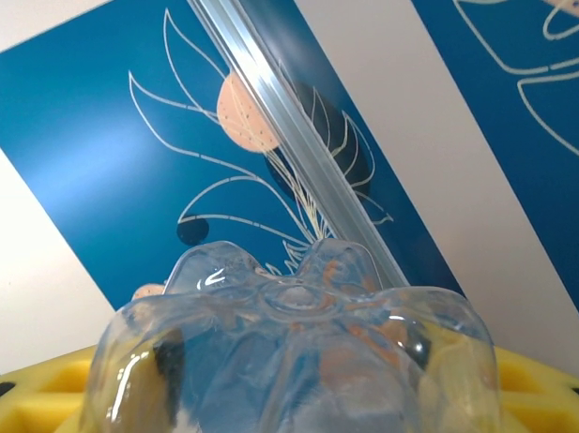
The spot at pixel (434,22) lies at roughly 198 mm from the camera.
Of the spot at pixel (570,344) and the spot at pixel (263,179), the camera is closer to the spot at pixel (570,344).
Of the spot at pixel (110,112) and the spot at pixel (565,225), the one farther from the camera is the spot at pixel (110,112).
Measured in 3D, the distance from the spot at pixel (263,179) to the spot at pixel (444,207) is 216 mm.
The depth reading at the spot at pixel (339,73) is 306 mm.
